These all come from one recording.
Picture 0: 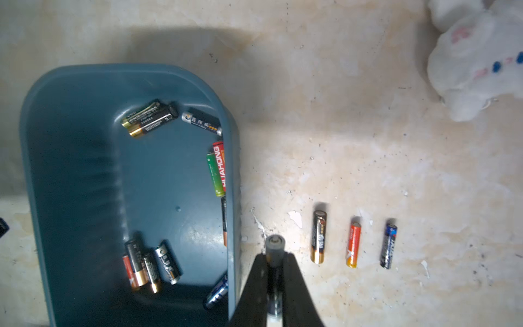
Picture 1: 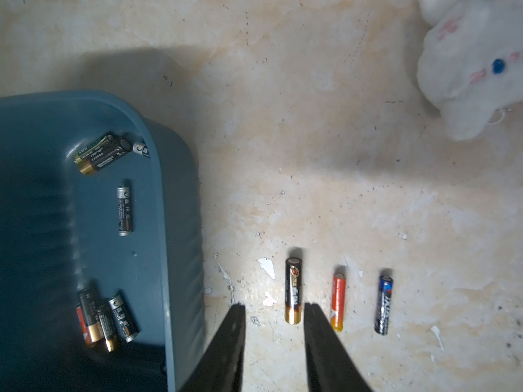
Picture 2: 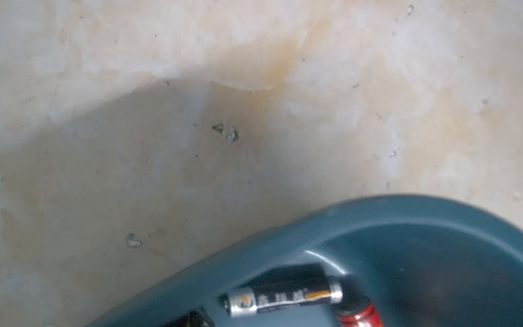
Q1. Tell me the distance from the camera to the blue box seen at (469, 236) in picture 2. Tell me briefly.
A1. 8.0 centimeters, roughly.

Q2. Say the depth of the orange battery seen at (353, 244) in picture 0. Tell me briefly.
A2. Somewhere near 18.7 centimeters.

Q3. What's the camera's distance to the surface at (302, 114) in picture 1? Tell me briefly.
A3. 17.6 centimeters.

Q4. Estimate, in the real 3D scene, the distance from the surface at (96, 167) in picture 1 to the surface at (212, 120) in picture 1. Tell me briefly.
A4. Roughly 11.6 centimeters.

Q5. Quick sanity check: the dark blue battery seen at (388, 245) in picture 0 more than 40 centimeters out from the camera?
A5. Nope.

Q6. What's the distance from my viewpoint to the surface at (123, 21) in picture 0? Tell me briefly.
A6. Close to 18.6 centimeters.

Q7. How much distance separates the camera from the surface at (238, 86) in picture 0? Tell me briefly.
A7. 18.5 centimeters, roughly.

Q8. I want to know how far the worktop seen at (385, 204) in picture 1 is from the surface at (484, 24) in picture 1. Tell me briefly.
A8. Roughly 11.0 centimeters in a straight line.

